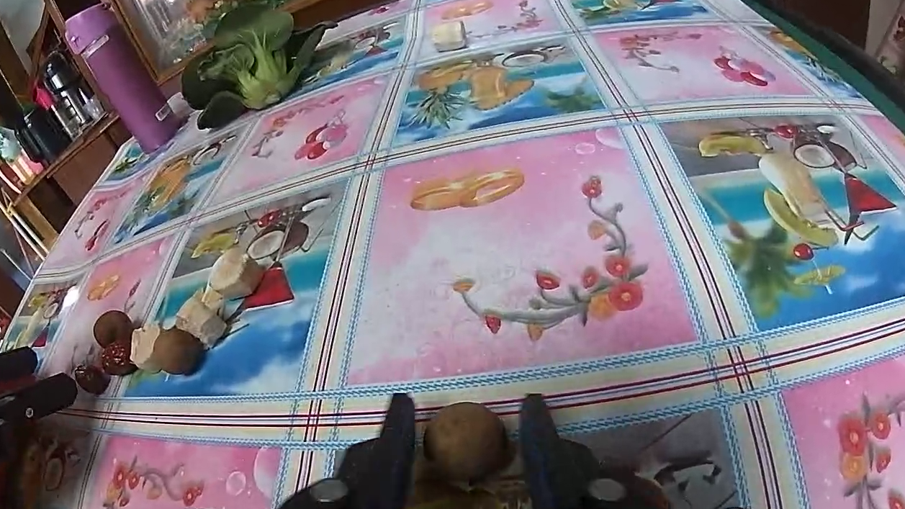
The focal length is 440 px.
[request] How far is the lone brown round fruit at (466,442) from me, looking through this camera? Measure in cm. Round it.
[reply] 11 cm.
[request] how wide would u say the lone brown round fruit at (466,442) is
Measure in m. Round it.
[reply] 0.02 m.
